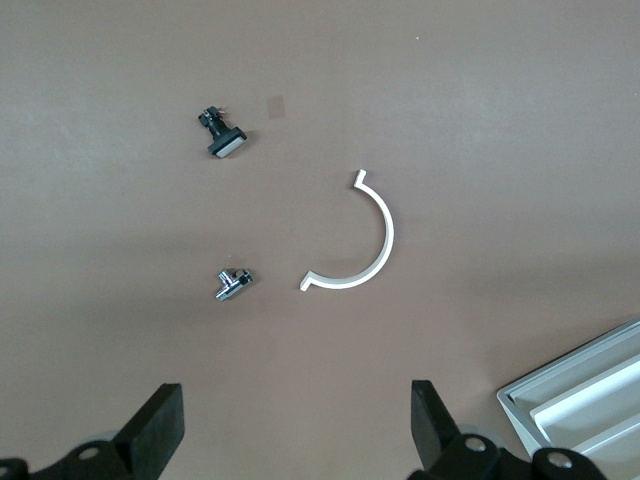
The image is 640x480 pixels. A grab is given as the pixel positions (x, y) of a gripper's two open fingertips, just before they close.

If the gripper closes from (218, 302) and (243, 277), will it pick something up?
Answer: No

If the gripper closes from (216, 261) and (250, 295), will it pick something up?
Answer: Yes

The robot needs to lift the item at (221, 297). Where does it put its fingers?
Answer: [[217, 266], [243, 295]]

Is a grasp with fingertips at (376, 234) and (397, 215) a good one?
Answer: Yes

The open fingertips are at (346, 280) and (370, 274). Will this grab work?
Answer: No

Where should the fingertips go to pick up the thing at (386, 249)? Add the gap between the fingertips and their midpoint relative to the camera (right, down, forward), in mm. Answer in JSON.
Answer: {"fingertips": [[372, 251], [390, 260]], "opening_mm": 31, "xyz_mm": [88, 17, 581]}

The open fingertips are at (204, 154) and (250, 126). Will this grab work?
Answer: Yes

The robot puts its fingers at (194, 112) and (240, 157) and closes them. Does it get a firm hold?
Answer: Yes

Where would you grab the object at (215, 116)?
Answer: [[204, 149], [245, 124]]

